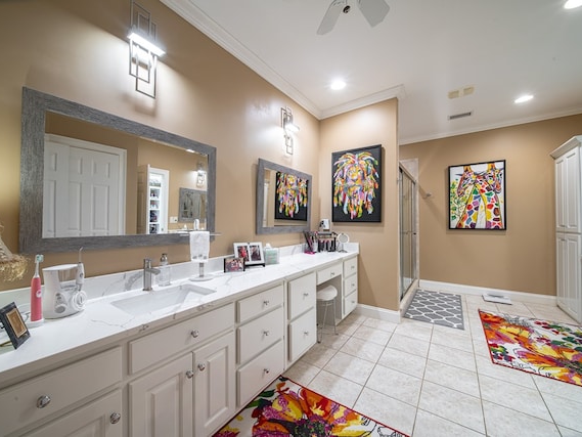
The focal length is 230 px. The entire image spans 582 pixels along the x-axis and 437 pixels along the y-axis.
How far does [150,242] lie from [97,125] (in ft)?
2.40

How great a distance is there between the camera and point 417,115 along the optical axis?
141 inches

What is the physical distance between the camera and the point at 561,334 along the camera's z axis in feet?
8.70

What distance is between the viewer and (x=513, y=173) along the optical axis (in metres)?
3.77

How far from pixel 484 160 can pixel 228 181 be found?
13.9 feet

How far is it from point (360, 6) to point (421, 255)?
413 centimetres

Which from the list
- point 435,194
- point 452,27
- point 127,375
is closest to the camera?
point 127,375

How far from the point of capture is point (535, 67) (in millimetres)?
2507

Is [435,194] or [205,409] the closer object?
[205,409]

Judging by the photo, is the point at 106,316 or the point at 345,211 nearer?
the point at 106,316

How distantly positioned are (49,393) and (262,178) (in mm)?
1973

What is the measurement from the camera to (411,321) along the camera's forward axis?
294cm

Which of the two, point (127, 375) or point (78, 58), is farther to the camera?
point (78, 58)

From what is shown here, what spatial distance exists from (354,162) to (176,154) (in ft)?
7.36

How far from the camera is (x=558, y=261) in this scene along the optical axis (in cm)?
340

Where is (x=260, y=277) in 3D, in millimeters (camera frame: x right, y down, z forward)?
(-230, 435, 1704)

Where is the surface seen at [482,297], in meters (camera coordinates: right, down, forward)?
(3.05, 1.26, 3.86)

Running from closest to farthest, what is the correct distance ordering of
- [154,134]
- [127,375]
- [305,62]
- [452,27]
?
[127,375]
[154,134]
[452,27]
[305,62]

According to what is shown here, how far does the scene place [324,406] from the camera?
1.58m

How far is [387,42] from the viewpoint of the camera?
2.14m

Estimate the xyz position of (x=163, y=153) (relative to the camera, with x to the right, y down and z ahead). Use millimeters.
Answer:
(-888, -453, 1579)

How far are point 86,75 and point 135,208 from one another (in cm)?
76

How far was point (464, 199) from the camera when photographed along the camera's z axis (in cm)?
407
